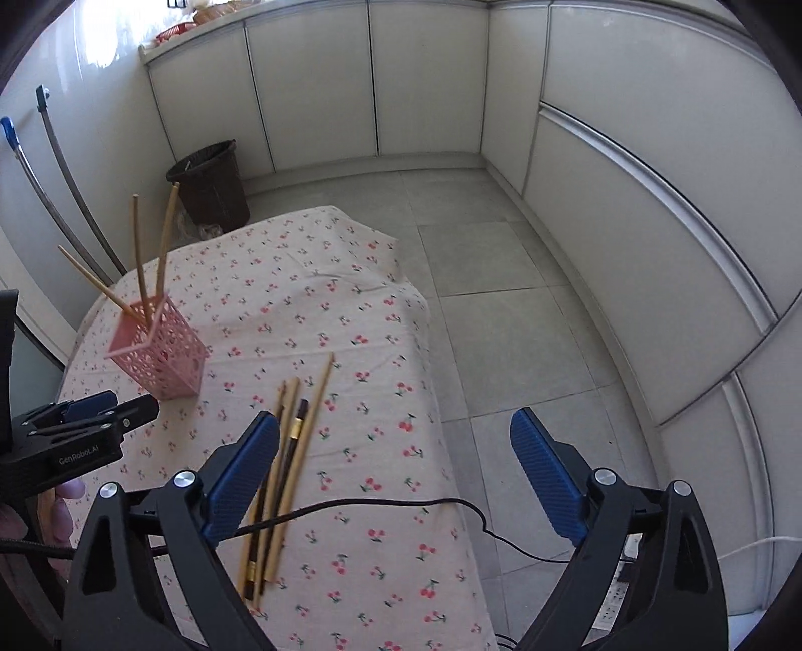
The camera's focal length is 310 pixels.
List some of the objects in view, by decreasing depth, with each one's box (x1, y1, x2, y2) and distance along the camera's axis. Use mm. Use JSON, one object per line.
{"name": "black trash bin", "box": [166, 140, 250, 232], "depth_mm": 770}
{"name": "pink plastic basket", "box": [105, 296, 208, 400], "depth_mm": 245}
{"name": "wooden chopstick", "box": [259, 399, 309, 597], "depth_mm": 243}
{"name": "wooden chopstick", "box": [257, 377, 300, 597], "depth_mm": 227}
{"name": "wooden chopstick", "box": [265, 353, 334, 583], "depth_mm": 204}
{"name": "wooden chopstick", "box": [241, 381, 287, 602], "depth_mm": 181}

